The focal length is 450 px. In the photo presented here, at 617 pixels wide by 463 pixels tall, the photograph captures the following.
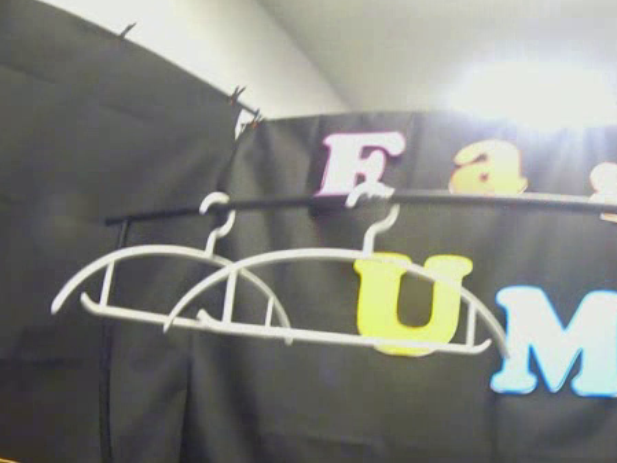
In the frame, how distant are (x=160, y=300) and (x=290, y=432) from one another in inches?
21.93

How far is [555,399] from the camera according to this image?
0.833 meters

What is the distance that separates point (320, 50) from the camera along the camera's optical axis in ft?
9.300

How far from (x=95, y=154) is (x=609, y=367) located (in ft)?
4.783

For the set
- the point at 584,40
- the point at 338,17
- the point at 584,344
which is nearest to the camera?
the point at 584,344

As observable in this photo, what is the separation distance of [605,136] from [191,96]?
1.361 meters

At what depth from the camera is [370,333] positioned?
113.6 centimetres

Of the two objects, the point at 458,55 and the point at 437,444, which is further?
the point at 458,55

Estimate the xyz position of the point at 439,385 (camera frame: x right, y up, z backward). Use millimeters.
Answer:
(308, -416, -965)

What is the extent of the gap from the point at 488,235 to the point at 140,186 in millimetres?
993

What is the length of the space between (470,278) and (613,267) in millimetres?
386

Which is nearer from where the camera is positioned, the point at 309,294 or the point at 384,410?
the point at 384,410

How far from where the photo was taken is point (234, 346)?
48.07 inches

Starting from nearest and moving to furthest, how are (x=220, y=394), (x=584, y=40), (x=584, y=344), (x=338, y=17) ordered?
(x=584, y=344), (x=220, y=394), (x=584, y=40), (x=338, y=17)

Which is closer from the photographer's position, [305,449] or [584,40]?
[305,449]

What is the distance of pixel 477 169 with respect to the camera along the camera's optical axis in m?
1.254

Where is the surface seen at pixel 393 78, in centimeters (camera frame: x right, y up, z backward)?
(52.1, 127.8, -301.9)

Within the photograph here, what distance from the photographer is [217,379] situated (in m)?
1.176

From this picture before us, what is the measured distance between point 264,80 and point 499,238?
2.028 metres

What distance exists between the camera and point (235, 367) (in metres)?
1.190

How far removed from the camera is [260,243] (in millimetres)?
1360

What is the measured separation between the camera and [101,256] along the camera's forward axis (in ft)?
3.527

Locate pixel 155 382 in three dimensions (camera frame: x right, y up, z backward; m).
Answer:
(-0.441, -0.428, -1.109)
